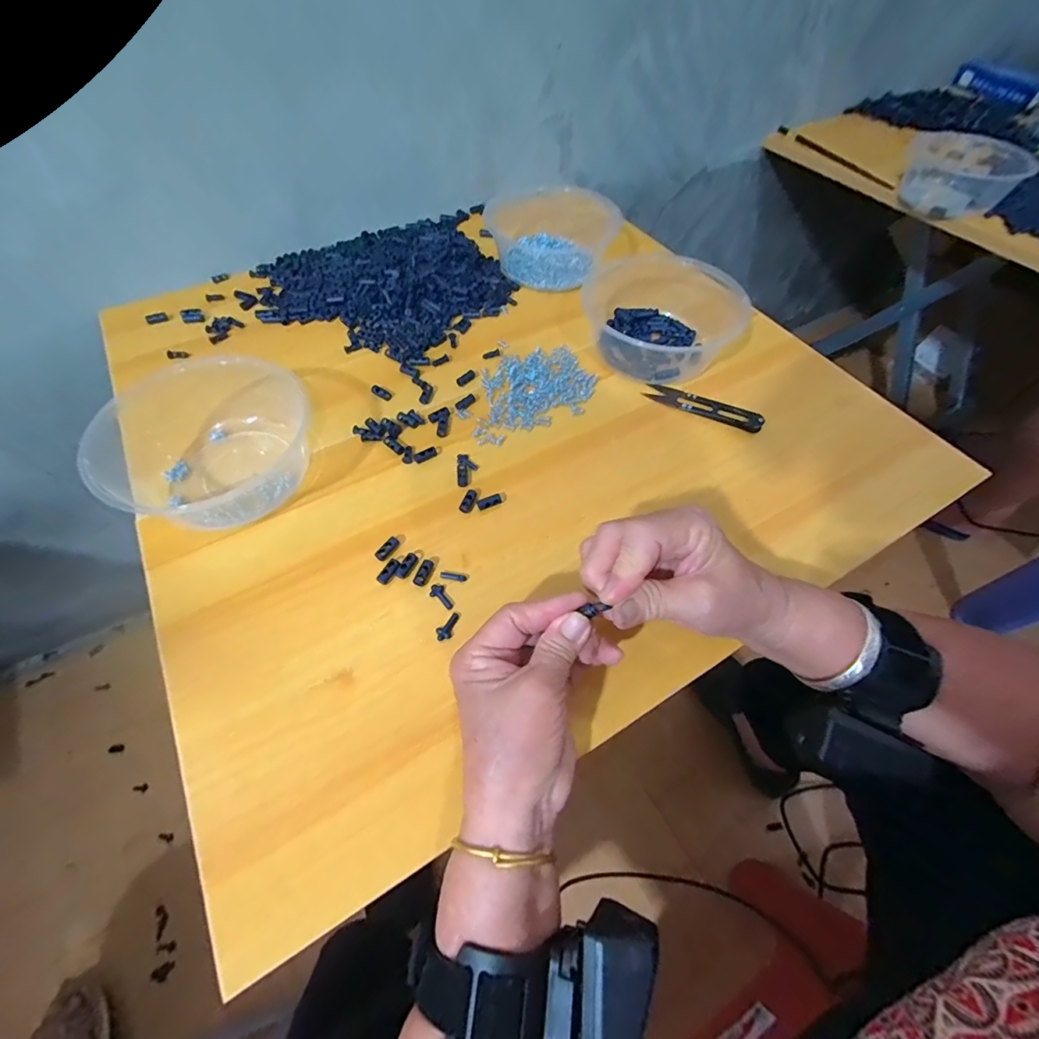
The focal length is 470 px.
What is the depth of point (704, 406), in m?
0.403
